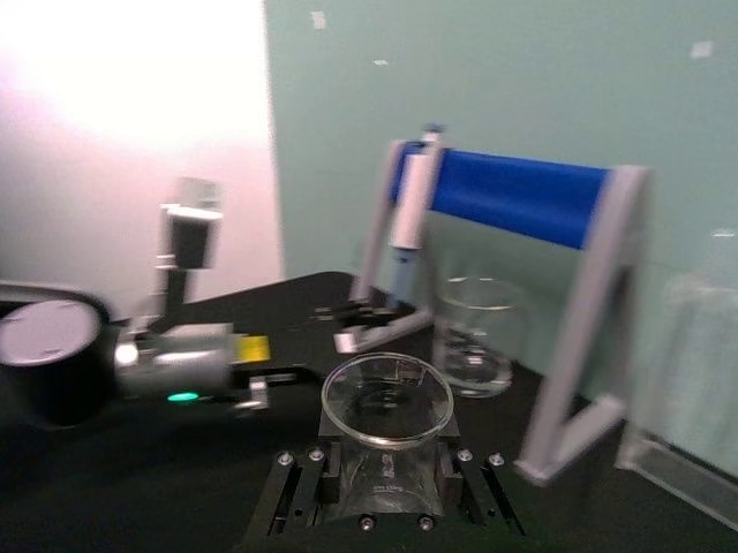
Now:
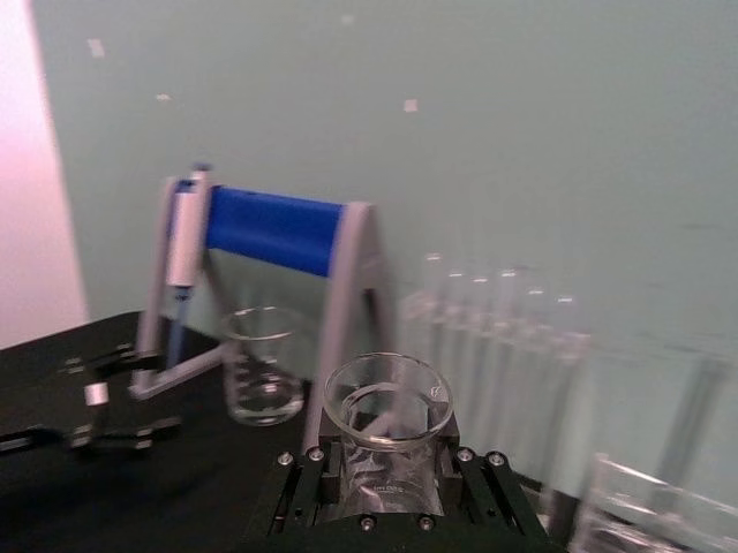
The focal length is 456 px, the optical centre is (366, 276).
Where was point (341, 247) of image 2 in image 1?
[605, 215]
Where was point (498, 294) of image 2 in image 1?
out of view
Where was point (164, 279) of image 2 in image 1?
[384, 240]
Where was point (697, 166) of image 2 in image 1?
out of view
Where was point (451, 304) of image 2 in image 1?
[735, 292]
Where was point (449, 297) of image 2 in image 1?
[732, 284]
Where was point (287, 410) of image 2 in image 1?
[490, 387]
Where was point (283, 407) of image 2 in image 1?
[487, 382]
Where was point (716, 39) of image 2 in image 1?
out of view
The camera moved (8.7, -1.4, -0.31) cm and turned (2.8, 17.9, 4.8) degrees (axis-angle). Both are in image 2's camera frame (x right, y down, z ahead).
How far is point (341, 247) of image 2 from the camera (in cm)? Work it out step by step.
Same point in image 1: (605, 215)
Lens distortion: small
Without the rotation = (605, 215) rotated by (-2.8, -17.9, -4.8) degrees = (440, 231)
Shift in x = 440 - 341 = 99 px
Pixels from centre = 440 - 366 = 74 px
Depth = (focal length * move right - pixels from centre * move ahead) / shift = (456 * 8.7 - 74 * (-0.31)) / 99 = (3967.2 - (-22.94)) / 99 = 3990.14 / 99 = 40.3 cm
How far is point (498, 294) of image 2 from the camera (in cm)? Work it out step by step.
Same point in image 1: out of view, so can't triangulate
Depth by eye: about 37.9 cm
